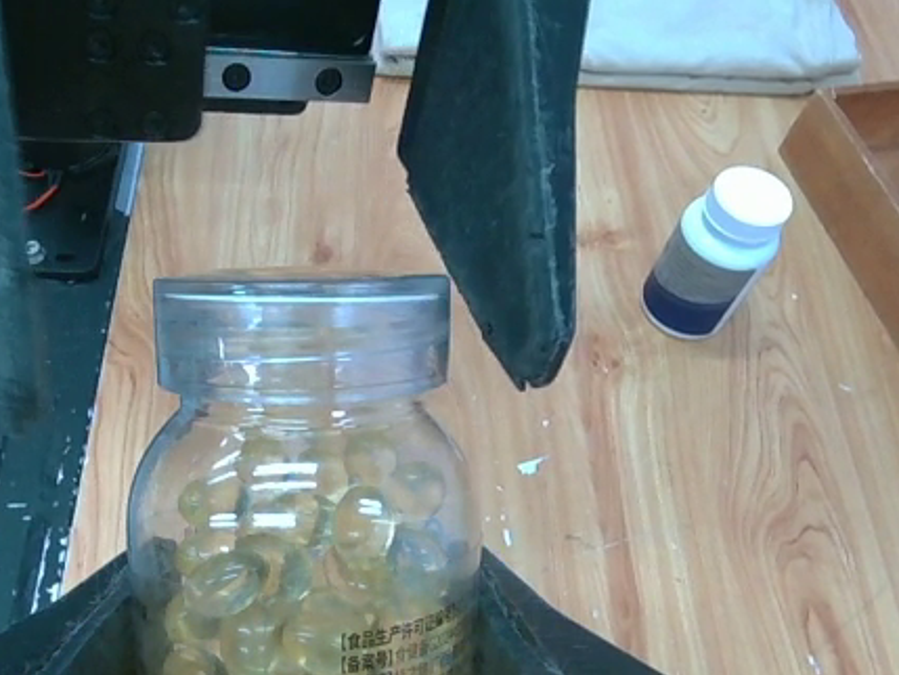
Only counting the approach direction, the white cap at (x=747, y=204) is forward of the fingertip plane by 0.264m.
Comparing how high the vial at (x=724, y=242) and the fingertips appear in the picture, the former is higher.
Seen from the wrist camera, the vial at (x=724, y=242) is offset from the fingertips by 0.193m to the right.
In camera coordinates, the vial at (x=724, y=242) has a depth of 0.402m.
